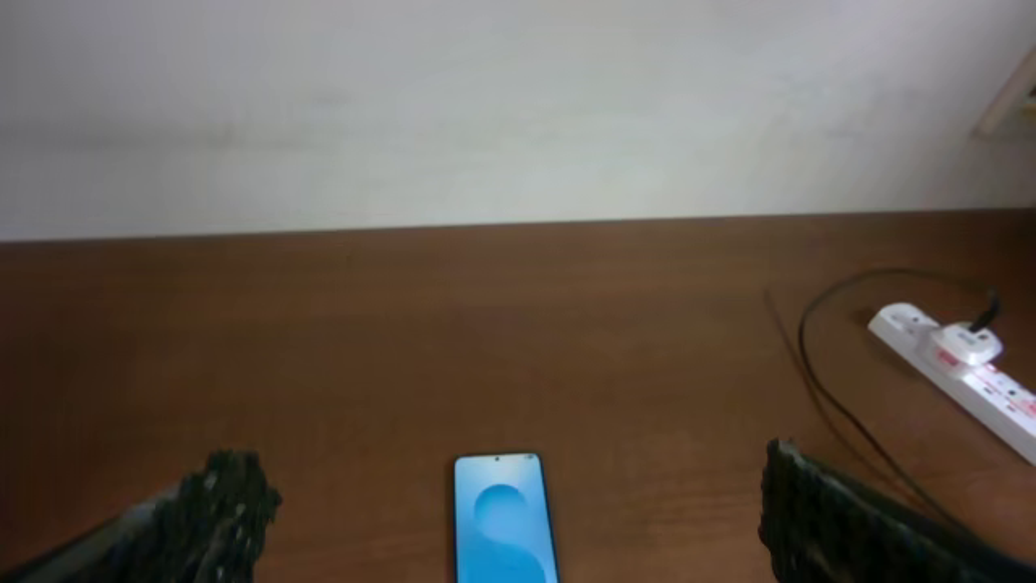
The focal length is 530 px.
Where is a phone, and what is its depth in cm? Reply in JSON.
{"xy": [502, 515], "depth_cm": 40.9}
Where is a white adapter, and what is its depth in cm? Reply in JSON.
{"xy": [951, 353], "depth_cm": 52.9}
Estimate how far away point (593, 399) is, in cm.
50.7
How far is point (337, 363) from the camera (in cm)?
50.9
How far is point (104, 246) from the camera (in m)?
0.592
